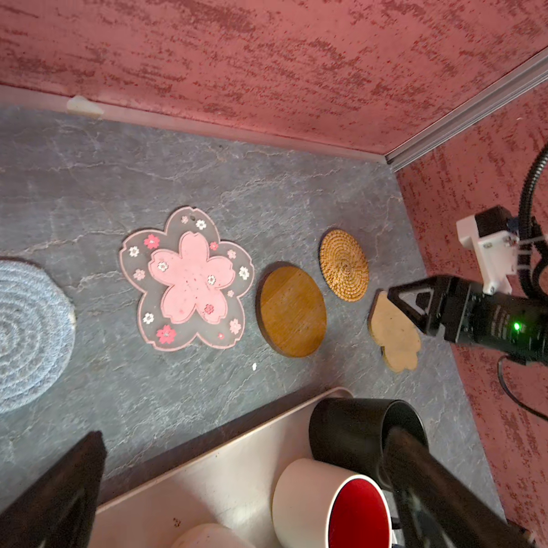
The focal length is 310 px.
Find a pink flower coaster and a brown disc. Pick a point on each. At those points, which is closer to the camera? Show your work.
Pink flower coaster: pixel (191, 272), depth ≈ 33.9 cm
Brown disc: pixel (292, 311), depth ≈ 38.9 cm
Compare the depths: 33.9 < 38.9
Closer: pink flower coaster
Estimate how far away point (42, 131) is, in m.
0.29
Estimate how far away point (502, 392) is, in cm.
59.0
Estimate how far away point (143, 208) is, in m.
0.33
